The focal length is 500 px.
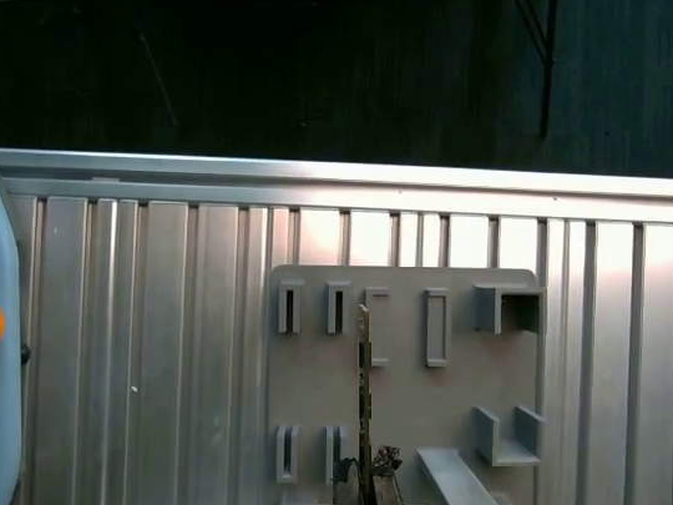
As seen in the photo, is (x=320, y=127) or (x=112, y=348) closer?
(x=112, y=348)

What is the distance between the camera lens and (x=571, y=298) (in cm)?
39.4

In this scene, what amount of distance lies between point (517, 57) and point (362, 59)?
1.268ft

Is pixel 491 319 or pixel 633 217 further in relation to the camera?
pixel 633 217

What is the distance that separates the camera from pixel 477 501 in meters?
0.287

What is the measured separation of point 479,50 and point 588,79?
11.25 inches

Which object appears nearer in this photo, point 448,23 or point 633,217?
point 633,217

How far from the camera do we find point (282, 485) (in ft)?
1.222

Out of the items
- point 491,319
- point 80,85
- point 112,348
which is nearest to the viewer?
point 491,319

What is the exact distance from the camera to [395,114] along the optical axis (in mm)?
1213

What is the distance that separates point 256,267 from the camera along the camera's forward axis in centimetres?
38.5

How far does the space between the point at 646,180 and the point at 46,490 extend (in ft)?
1.757

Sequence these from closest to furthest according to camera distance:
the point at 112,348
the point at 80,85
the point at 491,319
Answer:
the point at 491,319 < the point at 112,348 < the point at 80,85

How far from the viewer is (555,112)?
48.57 inches

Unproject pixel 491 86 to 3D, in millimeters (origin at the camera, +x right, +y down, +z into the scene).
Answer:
(380, -407, 1229)

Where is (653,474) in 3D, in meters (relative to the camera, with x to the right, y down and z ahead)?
(0.255, 0.178, 0.388)

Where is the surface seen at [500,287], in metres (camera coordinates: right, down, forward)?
(0.116, 0.025, 0.349)

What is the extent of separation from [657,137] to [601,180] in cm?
105.7

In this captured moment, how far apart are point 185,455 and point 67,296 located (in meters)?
0.154

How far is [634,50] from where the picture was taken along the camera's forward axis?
1.261 meters

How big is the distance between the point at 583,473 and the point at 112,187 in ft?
1.431

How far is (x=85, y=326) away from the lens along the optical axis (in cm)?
37.8

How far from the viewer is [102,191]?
0.385m
